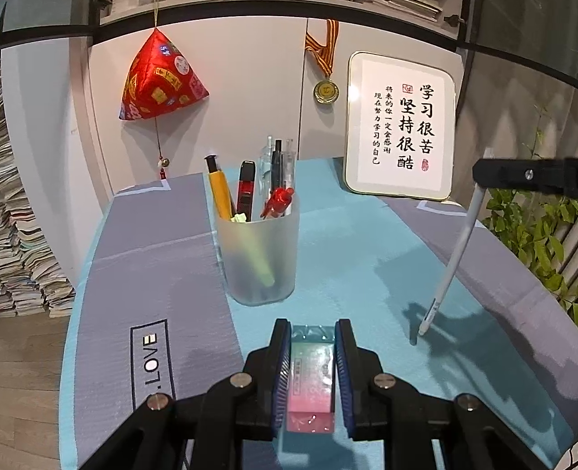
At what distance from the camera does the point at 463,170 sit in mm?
865

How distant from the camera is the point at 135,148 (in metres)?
0.59

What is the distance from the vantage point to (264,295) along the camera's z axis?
24.2 centimetres

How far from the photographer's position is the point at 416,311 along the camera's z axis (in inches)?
9.62

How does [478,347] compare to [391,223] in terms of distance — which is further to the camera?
[391,223]

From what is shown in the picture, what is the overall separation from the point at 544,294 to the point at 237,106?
2.348 feet

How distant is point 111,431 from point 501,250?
20.24 inches

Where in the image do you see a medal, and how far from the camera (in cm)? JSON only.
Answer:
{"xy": [326, 91], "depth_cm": 62.9}

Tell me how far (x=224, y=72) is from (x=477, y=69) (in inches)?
32.17

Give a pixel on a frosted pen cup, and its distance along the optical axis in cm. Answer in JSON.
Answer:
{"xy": [261, 253], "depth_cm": 21.0}

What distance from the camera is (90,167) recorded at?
0.54 m

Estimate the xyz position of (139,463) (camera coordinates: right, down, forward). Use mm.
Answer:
(-36, 50, 39)

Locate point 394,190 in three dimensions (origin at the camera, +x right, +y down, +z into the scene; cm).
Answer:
(16.9, -7.5, 41.9)

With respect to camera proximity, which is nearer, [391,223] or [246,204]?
[246,204]

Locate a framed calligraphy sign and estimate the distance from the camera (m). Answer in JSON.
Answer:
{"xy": [400, 127], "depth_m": 0.397}

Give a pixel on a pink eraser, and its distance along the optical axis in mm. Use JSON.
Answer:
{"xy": [313, 383], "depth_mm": 97}

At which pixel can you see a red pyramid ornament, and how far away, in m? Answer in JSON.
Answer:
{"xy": [158, 82], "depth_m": 0.406}

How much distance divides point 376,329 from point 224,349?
0.14 m

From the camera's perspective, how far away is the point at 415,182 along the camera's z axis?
1.364 feet

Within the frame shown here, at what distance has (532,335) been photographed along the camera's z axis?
0.20 metres

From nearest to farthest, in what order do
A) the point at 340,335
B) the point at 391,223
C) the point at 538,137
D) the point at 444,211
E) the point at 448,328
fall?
the point at 340,335
the point at 448,328
the point at 391,223
the point at 444,211
the point at 538,137

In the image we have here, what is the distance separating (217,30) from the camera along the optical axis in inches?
18.97
